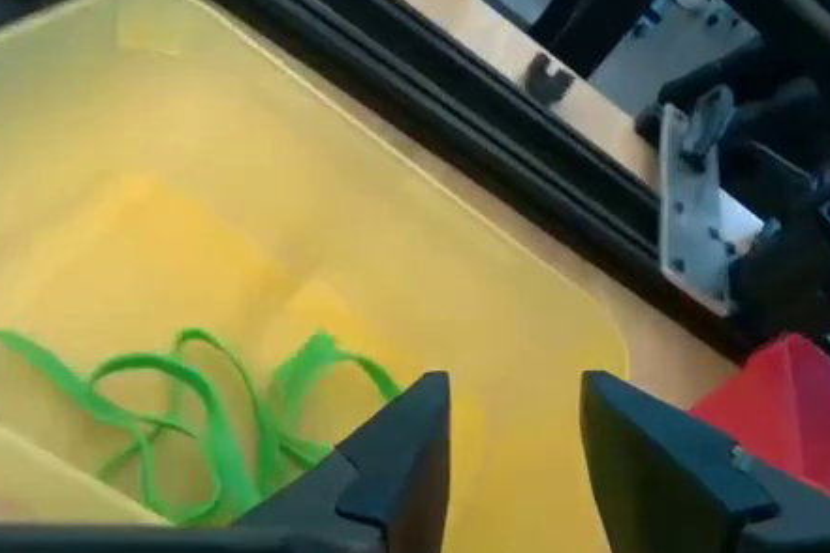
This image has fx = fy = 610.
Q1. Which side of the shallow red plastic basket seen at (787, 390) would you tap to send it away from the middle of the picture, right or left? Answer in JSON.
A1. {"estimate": "left"}

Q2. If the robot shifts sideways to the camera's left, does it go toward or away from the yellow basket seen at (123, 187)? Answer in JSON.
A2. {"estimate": "toward"}

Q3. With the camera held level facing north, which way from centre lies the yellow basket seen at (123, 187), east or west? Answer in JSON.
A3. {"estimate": "west"}

